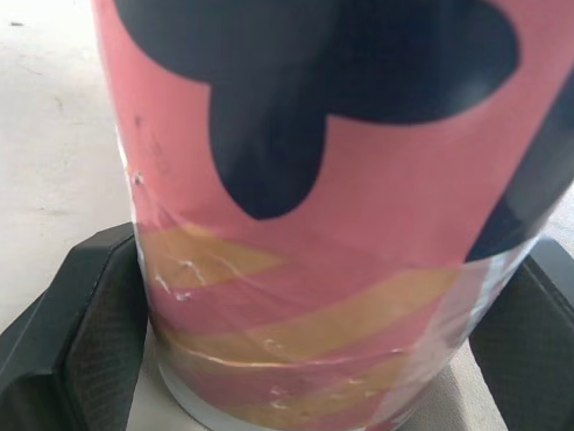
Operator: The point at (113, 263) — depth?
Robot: It's about 0.070m away.
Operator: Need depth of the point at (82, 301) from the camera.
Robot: Depth: 0.062m.
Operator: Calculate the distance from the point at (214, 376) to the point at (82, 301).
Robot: Estimated: 0.023m.
